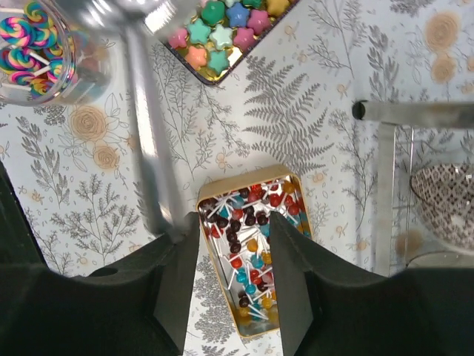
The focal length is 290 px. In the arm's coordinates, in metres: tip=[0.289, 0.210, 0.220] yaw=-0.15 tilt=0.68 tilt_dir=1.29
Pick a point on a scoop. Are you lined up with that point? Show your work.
Scoop: pixel (130, 22)
Where the gripper would land, going straight down: (220, 163)
Offset right in the picture ~ -0.035 m
Offset up in the picture ~ 0.079 m
Picture right, in the arm's axes = (cos(yaw), sin(yaw)) = (cos(-0.15), sin(-0.15)) = (0.989, -0.149)
Picture up, in the arm's axes = (-sin(yaw), cos(yaw)) = (0.149, 0.989)
Move = offset right * picture right + offset up * picture up = -0.035 * (0.989, -0.149) + 0.079 * (0.149, 0.989) = (-0.023, 0.083) m
Goal = tip + move = (0.289, 0.210) + (-0.023, 0.083) = (0.266, 0.293) m
Distance to move = sqrt((-0.023)**2 + 0.083**2) = 0.086 m
Lined up (within 0.02 m)? 0.086 >= 0.02, so no
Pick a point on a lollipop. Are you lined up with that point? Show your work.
Lollipop: pixel (17, 31)
Where the gripper would land, going straight down: (220, 163)
Offset right in the picture ~ -0.176 m
Offset up in the picture ~ 0.126 m
Picture right, in the arm's axes = (cos(yaw), sin(yaw)) = (cos(-0.15), sin(-0.15)) = (0.989, -0.149)
Picture up, in the arm's axes = (-sin(yaw), cos(yaw)) = (0.149, 0.989)
Move = offset right * picture right + offset up * picture up = -0.176 * (0.989, -0.149) + 0.126 * (0.149, 0.989) = (-0.155, 0.151) m
Goal = tip + move = (0.289, 0.210) + (-0.155, 0.151) = (0.134, 0.361) m
Distance to move = sqrt((-0.155)**2 + 0.151**2) = 0.216 m
Lined up (within 0.02 m)? 0.216 >= 0.02, so no
